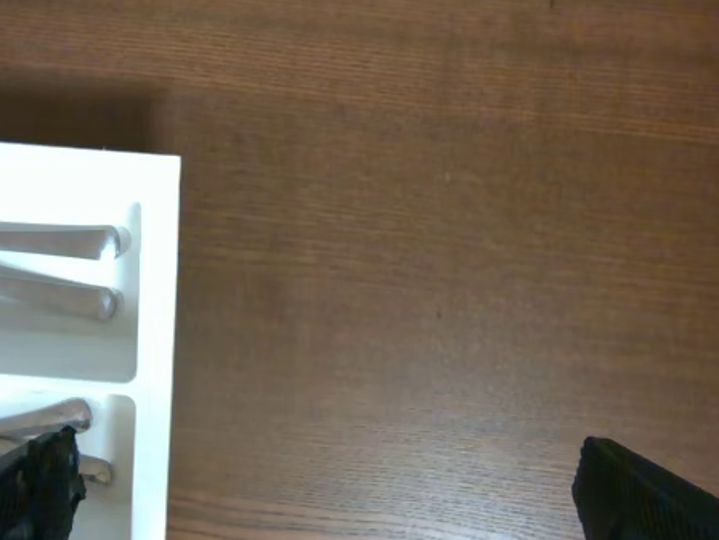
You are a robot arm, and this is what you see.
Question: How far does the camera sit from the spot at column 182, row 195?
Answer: approx. 30.0 cm

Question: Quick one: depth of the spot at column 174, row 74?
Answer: approx. 29.4 cm

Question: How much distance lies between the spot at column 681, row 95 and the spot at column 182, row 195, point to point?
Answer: approx. 30.0 cm

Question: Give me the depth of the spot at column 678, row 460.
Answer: approx. 33.7 cm

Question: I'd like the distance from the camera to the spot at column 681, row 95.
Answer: approx. 31.8 cm

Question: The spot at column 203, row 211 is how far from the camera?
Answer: approx. 30.2 cm

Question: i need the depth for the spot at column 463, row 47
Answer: approx. 30.6 cm

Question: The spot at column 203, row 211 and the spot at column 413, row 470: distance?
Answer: approx. 20.3 cm

